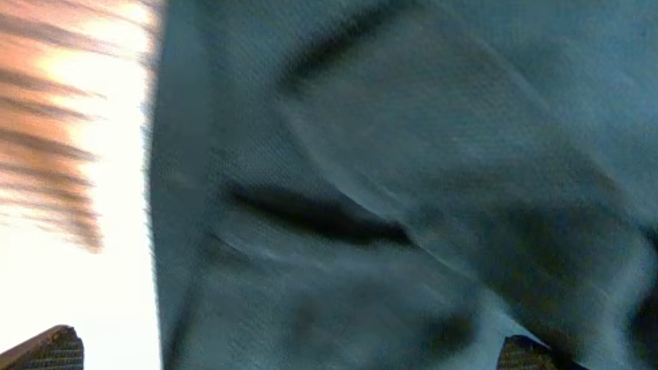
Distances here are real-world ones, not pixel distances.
The spot at 351,213 and the spot at 37,49 sit about 7 cm from each other.
Subtracting the depth of the spot at 37,49 from that of the spot at 135,267 gives 4 cm.
The spot at 645,363 lies at roughly 11 cm from the camera.
The actual distance between the spot at 245,218 and the spot at 135,267 is close to 4 cm.
